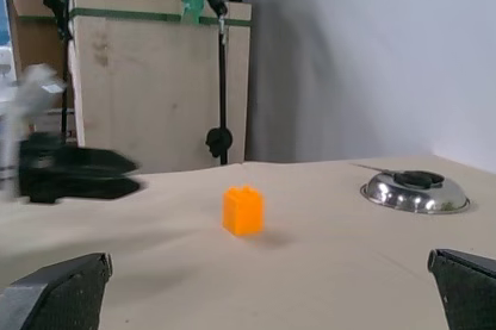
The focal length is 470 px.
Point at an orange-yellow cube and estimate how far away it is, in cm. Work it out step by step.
Location: (242, 201)
Endpoints: (243, 187), (243, 235)
Apparent span = 235 - 187 = 48 px
Real span ≈ 5.0 cm
Depth = focal length · real span / apparent span = 470 · 5.0 / 48 = 49.0 cm
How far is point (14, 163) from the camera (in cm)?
38.0
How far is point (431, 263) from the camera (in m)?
0.109
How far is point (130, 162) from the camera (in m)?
0.413
